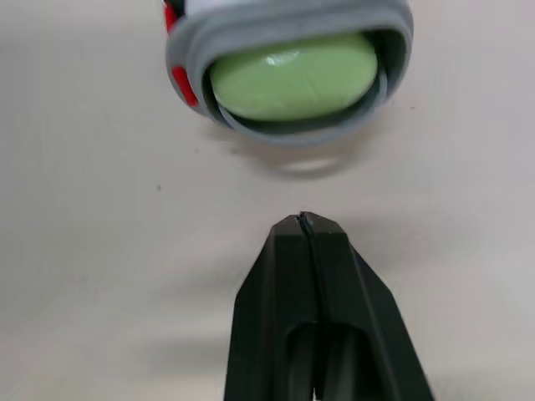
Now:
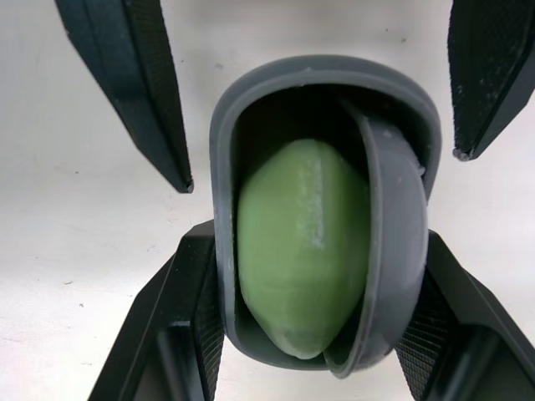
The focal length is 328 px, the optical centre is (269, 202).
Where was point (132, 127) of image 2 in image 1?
moved
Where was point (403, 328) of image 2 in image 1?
on the gripper
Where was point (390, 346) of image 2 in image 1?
on the gripper
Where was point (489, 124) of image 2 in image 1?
moved
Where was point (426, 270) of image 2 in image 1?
on the gripper
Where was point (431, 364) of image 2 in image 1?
on the gripper
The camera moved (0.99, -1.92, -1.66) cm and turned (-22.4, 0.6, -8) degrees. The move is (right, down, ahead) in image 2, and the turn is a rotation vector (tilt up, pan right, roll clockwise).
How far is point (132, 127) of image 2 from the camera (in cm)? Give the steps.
Same point in image 1: it moved, so can't triangulate
Estimated depth ≈ 6.6 cm
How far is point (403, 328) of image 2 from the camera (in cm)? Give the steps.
Same point in image 1: it moves with the camera, so can't triangulate
Estimated depth ≈ 6.2 cm
